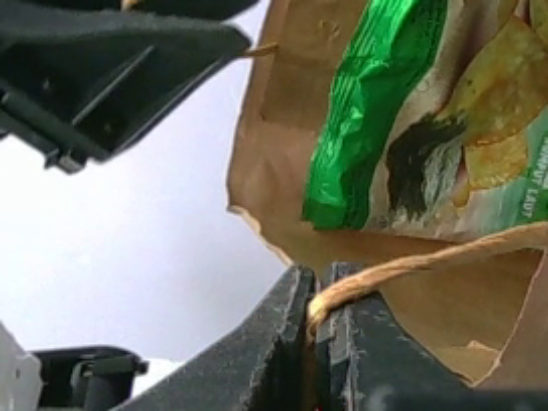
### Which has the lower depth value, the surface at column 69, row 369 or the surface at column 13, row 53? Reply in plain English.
I'd say the surface at column 13, row 53.

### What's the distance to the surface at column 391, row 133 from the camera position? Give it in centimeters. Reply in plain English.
I'd estimate 35.1 centimeters.

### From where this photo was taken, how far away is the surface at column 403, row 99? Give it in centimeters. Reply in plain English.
It's roughly 33.5 centimeters from the lens.

